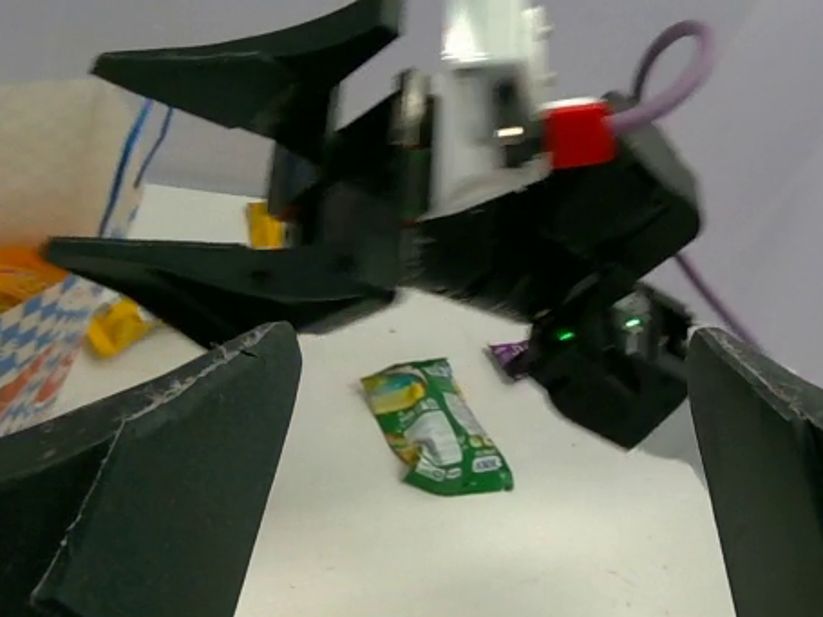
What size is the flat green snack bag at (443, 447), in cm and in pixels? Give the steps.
Physical span ≈ 15.6 cm
Edges: (403, 364), (466, 494)
Span in the image = √((466 − 403)² + (494 − 364)²) = 144 px
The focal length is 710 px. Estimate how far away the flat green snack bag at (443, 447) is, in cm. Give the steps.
Depth = focal length × physical span ÷ span in the image = 710 × 15.6 ÷ 144 = 76.9 cm
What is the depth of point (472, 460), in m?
0.756
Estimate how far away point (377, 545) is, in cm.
65.9
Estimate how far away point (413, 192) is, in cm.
24.8
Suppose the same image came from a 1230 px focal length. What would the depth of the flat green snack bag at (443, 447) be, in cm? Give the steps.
Depth = focal length × physical span ÷ span in the image = 1230 × 15.6 ÷ 144 = 133.2 cm
